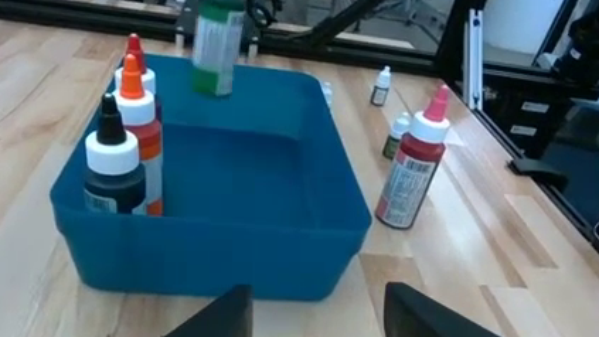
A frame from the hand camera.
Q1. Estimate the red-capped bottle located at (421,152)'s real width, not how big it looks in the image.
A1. Approx. 3.2 cm

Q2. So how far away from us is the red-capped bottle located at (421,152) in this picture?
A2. Approx. 35.1 cm

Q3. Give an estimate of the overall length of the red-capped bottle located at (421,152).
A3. Approx. 11.8 cm

